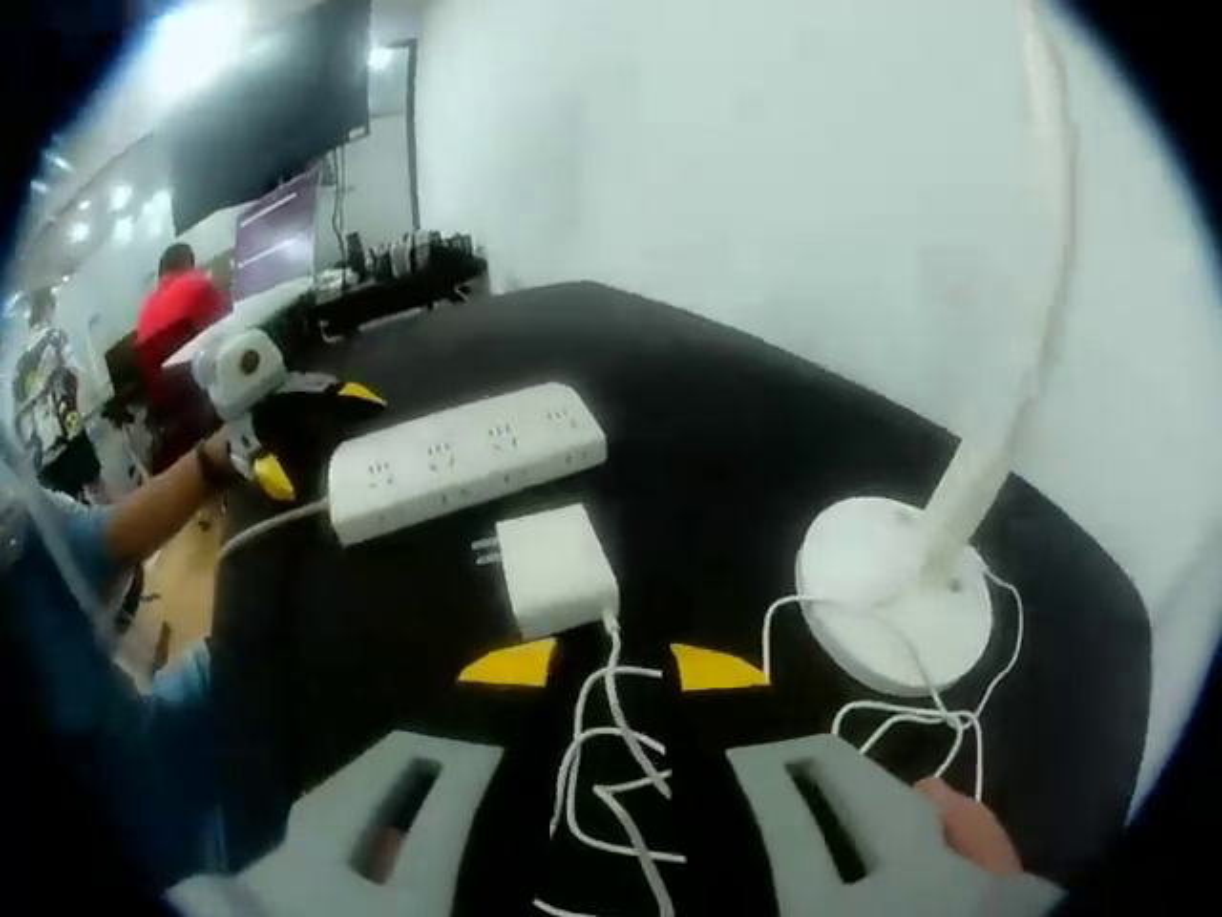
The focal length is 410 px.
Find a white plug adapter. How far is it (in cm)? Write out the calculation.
Pixel: (562, 583)
Opposite edges: (507, 583), (605, 559)
Apparent size = √((605 - 507)² + (583 - 559)²) = 101 px
Actual size ≈ 5.0 cm
Depth = focal length × actual size / apparent size = 410 × 5.0 / 101 = 20.3 cm
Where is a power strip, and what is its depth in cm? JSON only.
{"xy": [413, 472], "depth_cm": 24.6}
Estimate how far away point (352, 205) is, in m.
1.729
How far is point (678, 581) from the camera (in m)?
0.216
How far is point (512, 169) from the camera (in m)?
0.897
